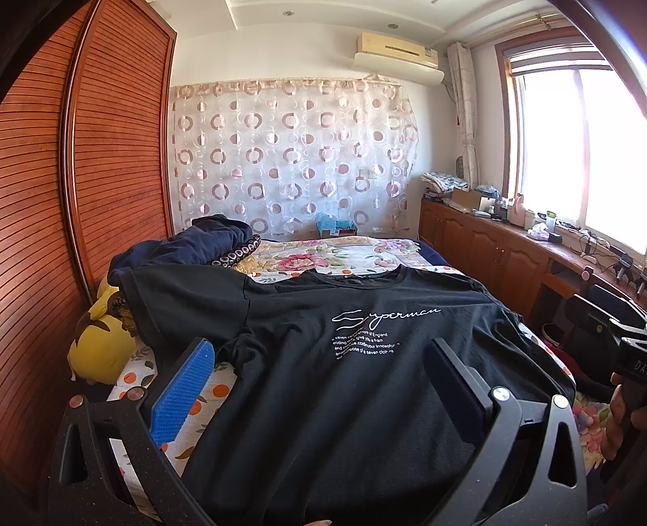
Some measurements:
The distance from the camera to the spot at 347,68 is 1.6m.
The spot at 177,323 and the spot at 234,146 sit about 2.0m from each other.
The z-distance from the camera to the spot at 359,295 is 0.4m.
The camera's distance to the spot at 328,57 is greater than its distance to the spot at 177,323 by 1.3m.
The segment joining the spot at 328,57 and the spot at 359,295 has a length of 2.2m.
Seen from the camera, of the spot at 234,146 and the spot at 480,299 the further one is the spot at 234,146.
